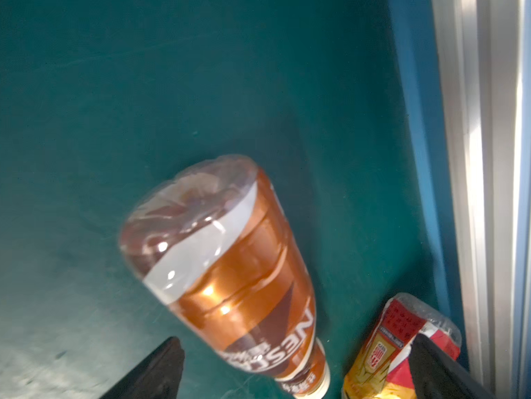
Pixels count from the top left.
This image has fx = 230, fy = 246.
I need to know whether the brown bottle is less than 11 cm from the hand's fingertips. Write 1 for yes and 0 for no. 1
